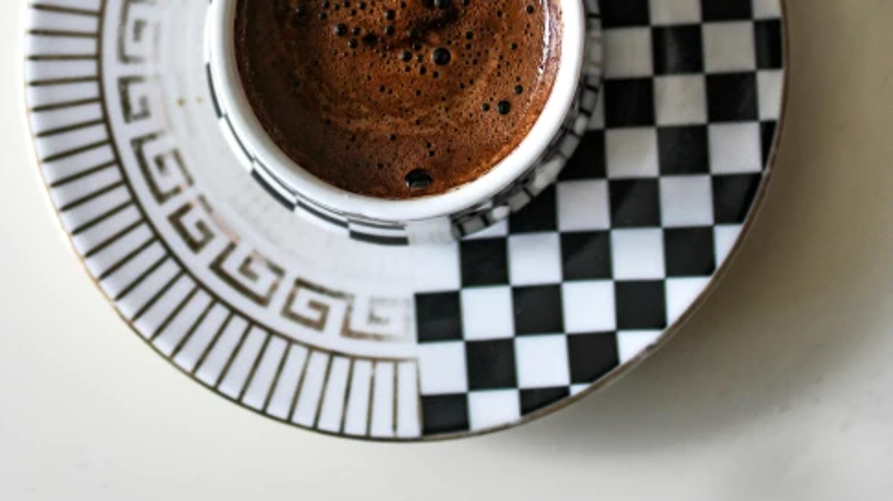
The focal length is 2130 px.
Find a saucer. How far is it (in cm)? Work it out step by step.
Pixel: (319, 279)
Edges: (32, 124), (783, 19)
Apparent span = √((783 - 32)² + (124 - 19)²) = 758 px
Physical span ≈ 12.0 cm
Depth = focal length × physical span / apparent span = 2130 × 12.0 / 758 = 33.7 cm
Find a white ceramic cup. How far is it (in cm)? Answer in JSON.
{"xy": [571, 13], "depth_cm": 31.3}
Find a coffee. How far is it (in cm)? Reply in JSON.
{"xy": [396, 34], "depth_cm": 33.1}
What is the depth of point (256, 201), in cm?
34.0
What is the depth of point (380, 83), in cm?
33.1
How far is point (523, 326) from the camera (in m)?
0.33
